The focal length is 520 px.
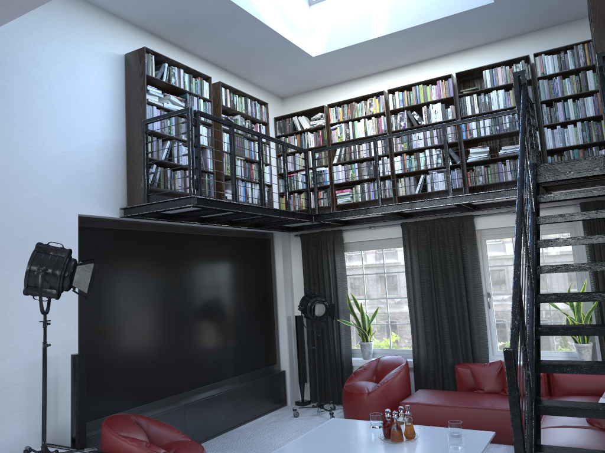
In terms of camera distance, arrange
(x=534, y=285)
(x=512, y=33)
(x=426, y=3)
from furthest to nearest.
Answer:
(x=512, y=33) > (x=426, y=3) > (x=534, y=285)

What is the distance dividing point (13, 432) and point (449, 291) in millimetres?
4761

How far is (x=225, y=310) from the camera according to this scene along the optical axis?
6517 mm

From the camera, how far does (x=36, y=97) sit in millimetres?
4513

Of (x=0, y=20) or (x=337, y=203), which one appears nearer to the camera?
(x=0, y=20)

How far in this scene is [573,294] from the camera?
3.12 metres

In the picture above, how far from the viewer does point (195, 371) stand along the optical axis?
5.92m

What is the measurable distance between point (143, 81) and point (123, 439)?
10.8 ft

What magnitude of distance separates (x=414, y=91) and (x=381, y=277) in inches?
99.9

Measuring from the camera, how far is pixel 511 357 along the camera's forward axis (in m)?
2.30

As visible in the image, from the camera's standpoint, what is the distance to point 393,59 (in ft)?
22.7

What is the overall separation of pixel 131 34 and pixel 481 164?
4332 mm

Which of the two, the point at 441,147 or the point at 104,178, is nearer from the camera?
the point at 104,178

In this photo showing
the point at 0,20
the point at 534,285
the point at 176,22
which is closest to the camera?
the point at 534,285

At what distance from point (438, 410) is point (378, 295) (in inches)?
78.8

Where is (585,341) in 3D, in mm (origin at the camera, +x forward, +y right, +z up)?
(5742, 3101, -1497)

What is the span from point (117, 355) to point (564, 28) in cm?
613

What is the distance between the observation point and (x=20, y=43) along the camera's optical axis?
14.6ft

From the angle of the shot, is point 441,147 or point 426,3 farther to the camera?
point 441,147

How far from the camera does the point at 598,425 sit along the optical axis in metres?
4.25

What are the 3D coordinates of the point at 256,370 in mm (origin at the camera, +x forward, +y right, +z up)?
(6900, -604, -2181)

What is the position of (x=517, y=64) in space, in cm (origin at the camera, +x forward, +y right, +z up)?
(617, 254, 166)

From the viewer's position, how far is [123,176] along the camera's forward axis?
5.23 meters
